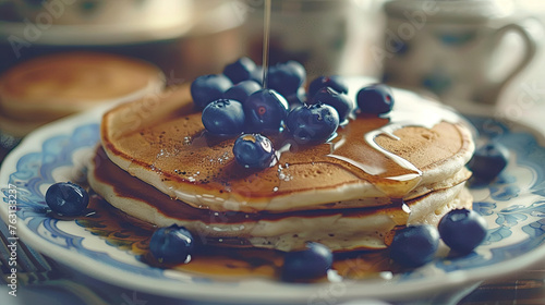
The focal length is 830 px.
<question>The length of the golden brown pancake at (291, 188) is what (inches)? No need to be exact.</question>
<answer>5</answer>
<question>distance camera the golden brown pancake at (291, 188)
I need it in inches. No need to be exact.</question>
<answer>10</answer>
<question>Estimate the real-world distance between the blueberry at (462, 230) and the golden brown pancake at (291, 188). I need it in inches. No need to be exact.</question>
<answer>2</answer>
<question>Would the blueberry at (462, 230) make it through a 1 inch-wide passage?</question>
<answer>yes</answer>
